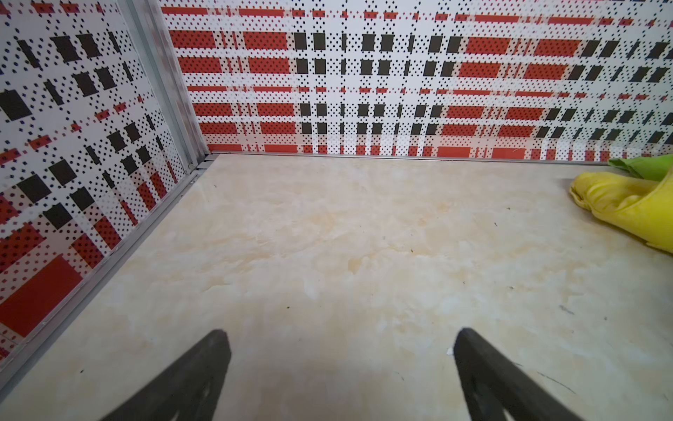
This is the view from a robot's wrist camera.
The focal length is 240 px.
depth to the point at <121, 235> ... 0.34 meters
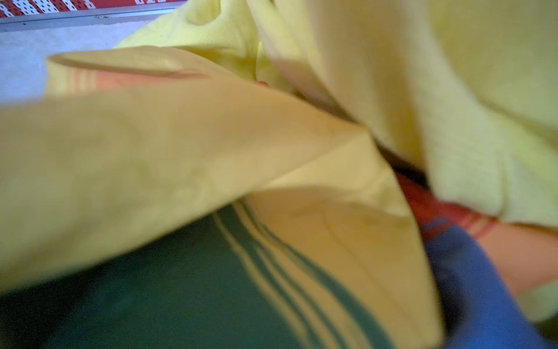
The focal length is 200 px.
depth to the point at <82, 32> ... 0.26 meters
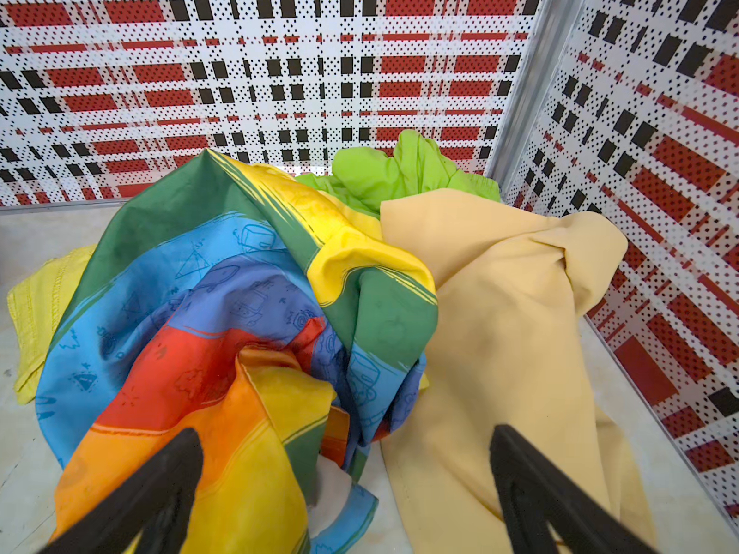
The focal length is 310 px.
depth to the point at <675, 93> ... 0.33 meters
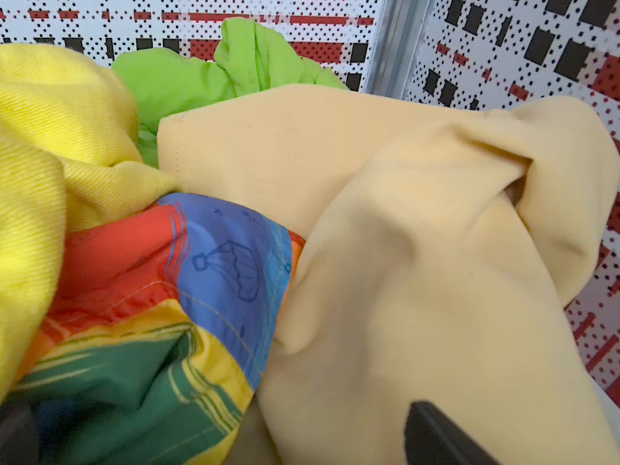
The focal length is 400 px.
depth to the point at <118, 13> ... 0.38 meters
